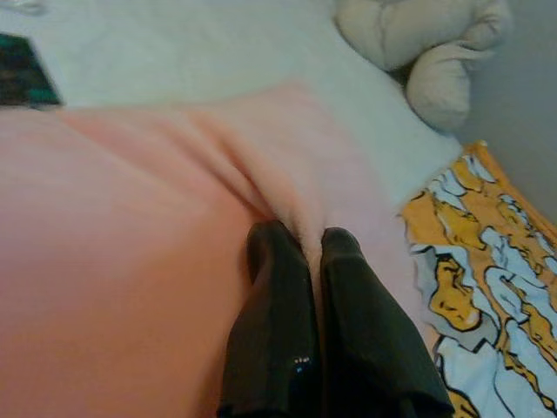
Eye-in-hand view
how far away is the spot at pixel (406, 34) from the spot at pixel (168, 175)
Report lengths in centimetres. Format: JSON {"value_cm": 103.1}
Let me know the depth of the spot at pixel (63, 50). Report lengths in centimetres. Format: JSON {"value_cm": 38.3}
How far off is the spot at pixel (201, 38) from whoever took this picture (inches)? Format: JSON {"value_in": 22.1}
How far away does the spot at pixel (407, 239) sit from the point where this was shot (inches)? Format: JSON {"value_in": 21.1}
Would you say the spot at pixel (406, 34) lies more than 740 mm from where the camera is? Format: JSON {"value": true}
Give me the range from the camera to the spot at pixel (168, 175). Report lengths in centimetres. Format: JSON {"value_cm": 11.3}
